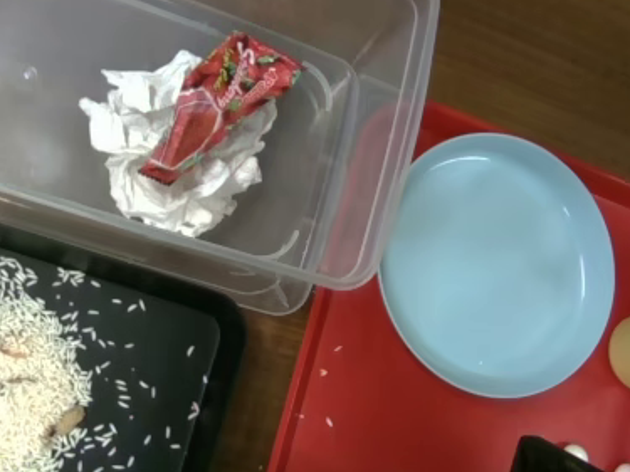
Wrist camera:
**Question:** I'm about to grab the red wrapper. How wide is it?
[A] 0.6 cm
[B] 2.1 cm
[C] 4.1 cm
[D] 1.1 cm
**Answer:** [C] 4.1 cm

